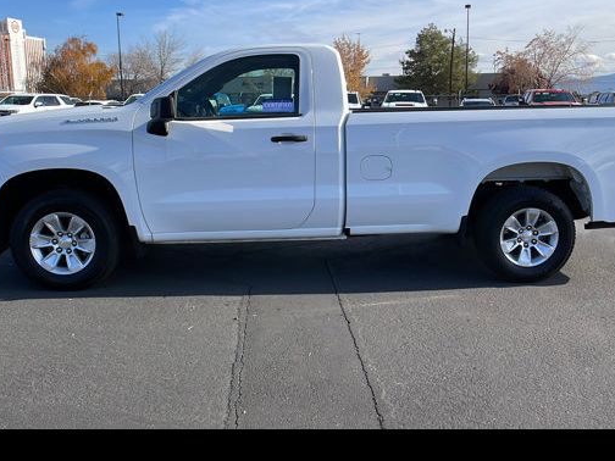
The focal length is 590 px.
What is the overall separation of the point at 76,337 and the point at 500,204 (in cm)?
370

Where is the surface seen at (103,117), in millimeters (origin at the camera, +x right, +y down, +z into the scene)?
(-1770, -979, 5085)

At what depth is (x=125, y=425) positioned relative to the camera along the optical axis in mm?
3171

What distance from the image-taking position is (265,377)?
368 cm

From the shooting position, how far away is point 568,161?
16.8ft

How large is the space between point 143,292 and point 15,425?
2.15 metres

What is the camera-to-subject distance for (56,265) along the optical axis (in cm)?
527

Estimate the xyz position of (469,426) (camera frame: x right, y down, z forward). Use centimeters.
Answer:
(85, 103, 309)

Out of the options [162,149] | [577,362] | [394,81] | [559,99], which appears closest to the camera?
[577,362]

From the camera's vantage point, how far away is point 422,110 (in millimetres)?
5378

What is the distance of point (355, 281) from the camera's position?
552cm

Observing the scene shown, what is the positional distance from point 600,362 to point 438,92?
61403mm

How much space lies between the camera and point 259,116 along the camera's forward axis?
5.08m

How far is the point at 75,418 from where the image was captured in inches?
127

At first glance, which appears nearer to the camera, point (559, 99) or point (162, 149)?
point (162, 149)

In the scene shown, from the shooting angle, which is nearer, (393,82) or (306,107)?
(306,107)

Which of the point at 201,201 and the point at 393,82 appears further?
the point at 393,82

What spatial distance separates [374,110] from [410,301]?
1918 millimetres

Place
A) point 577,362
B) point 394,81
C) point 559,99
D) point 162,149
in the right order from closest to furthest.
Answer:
point 577,362, point 162,149, point 559,99, point 394,81

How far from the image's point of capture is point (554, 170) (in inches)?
211

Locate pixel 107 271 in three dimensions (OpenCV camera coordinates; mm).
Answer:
(-1775, 362, 5273)

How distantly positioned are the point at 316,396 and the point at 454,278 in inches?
101

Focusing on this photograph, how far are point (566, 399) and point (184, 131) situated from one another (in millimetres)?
3517
